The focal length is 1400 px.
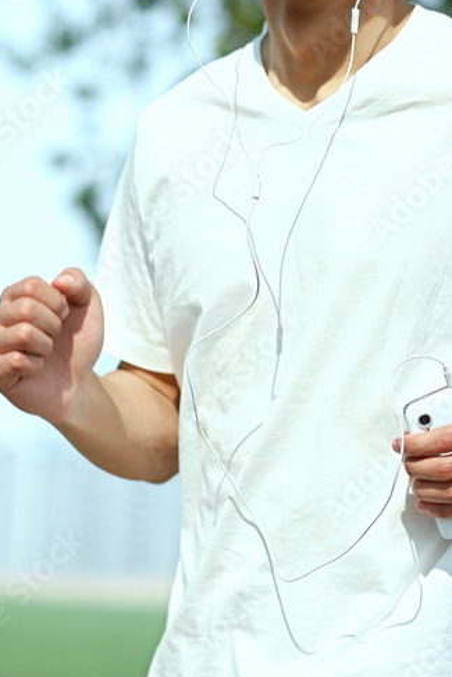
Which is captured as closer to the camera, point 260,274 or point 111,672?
point 260,274

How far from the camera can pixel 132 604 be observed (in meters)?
33.0

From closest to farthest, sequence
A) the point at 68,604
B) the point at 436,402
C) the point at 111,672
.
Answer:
the point at 436,402 < the point at 111,672 < the point at 68,604

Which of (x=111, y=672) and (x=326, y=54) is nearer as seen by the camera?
(x=326, y=54)

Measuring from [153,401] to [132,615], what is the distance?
28758 millimetres

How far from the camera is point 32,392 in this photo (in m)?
2.05

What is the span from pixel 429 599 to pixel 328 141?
2.21ft

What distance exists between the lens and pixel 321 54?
2.14 meters

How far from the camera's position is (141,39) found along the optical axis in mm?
7690

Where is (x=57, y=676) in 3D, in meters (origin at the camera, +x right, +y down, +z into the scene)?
(-2.61, 5.24, 22.47)

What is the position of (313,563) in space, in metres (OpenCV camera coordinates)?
(0.12, 0.31, 1.93)

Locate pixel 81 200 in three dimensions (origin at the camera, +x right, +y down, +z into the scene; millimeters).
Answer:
(-770, -733, 7435)

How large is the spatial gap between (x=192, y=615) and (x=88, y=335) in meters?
0.43

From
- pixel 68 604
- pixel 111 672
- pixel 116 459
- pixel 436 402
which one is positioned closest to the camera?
pixel 436 402

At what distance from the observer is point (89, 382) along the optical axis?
83.7 inches

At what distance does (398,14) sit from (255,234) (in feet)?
1.43

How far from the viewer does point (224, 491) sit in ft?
6.66

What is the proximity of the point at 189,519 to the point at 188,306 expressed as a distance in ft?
1.04

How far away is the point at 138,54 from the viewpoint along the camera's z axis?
7.72m

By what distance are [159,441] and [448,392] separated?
61 cm

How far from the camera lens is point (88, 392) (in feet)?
7.00

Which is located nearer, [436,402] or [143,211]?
[436,402]

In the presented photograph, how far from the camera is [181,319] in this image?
7.07ft
